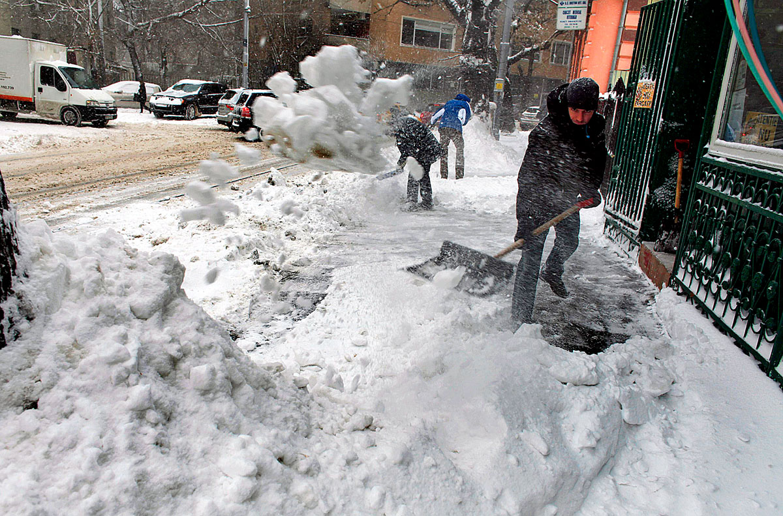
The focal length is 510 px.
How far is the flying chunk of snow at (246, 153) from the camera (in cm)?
325.2
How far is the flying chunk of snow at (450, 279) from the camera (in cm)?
383.6
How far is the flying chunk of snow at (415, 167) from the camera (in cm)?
448.8
